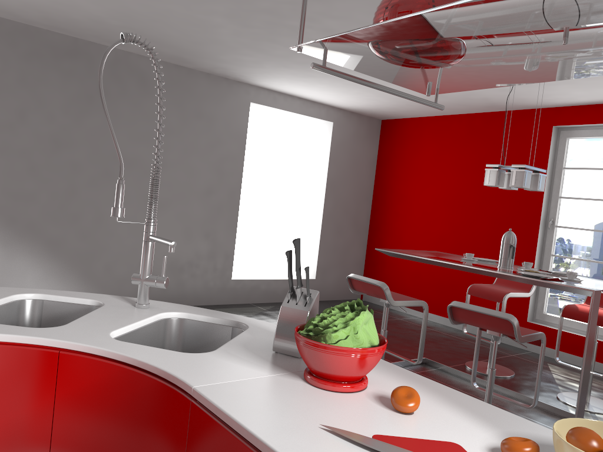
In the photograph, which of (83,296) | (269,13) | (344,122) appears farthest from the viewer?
(344,122)

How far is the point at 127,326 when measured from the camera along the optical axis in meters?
1.57

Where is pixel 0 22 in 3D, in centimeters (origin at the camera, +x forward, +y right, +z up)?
(450, -259, 176)

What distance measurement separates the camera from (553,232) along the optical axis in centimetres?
556

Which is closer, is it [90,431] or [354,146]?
[90,431]

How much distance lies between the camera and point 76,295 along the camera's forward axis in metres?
1.90

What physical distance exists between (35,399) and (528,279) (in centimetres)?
282

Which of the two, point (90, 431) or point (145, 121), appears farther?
point (145, 121)

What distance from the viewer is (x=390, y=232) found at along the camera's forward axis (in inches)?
284

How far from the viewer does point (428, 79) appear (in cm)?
121

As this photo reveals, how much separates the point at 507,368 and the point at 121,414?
4226 mm

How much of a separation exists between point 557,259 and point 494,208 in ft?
2.89

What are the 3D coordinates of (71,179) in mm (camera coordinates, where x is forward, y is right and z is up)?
(4985, -2195, 447)

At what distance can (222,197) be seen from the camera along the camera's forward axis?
6.01 meters

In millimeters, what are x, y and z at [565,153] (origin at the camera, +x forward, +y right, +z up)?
(5517, 2784, 768)

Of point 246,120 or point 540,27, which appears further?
point 246,120

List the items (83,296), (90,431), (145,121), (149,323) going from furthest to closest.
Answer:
(145,121) → (83,296) → (149,323) → (90,431)

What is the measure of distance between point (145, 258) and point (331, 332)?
0.86 meters

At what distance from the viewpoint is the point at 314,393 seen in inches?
46.8

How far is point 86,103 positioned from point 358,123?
11.8 ft

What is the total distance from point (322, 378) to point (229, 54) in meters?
4.19

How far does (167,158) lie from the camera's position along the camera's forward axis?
5552 mm

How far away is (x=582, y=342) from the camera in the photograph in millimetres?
5161
